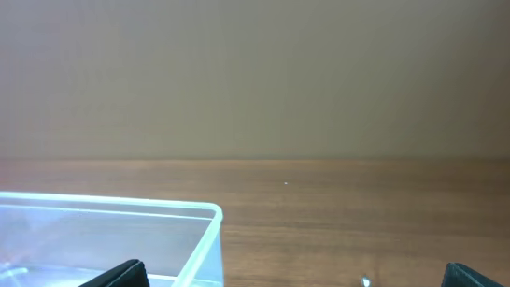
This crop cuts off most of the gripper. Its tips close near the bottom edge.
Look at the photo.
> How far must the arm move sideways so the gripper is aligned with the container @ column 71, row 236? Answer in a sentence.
Compared with the fingertips, the container @ column 71, row 236 sits off to the side by 0.260 m to the left.
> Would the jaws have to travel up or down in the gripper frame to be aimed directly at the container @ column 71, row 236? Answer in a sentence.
In the end effector's frame, pointing straight at the container @ column 71, row 236 requires the gripper to move down.
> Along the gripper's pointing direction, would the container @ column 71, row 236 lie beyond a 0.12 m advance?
Yes.
